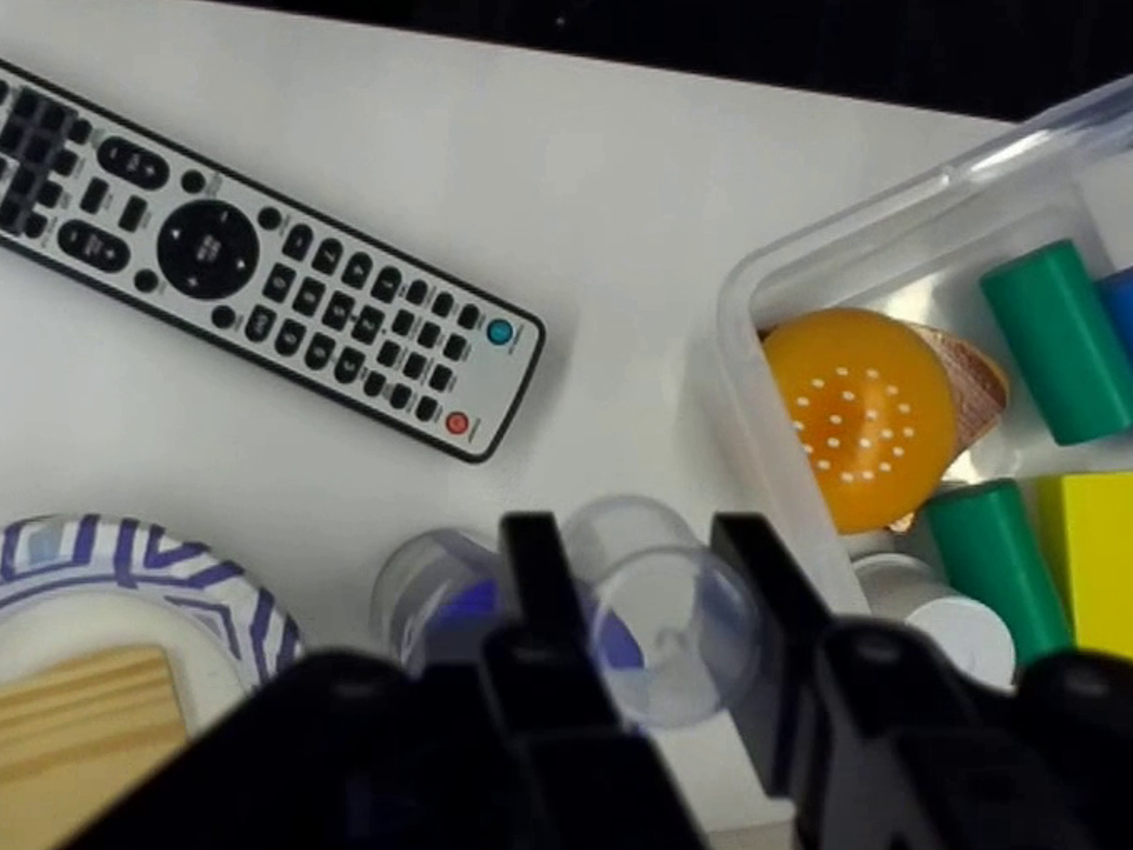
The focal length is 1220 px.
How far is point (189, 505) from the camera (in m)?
0.391
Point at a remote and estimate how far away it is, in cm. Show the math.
Location: (9, 155)
Edge pixels: (173, 322), (241, 175)
Size in pixels = √((241 − 173)² + (322 − 175)²) = 162 px
True size ≈ 4.9 cm
Depth = focal length × true size / size in pixels = 1220 × 4.9 / 162 = 36.9 cm
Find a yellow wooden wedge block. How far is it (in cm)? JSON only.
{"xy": [1090, 505], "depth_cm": 40.7}
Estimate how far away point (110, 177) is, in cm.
36.9
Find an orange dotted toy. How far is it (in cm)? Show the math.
Location: (853, 364)
Edge pixels: (834, 309), (911, 511)
Size in pixels = √((911 − 834)² + (511 − 309)²) = 216 px
True size ≈ 6.9 cm
Depth = focal length × true size / size in pixels = 1220 × 6.9 / 216 = 39.0 cm
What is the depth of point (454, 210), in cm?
40.0
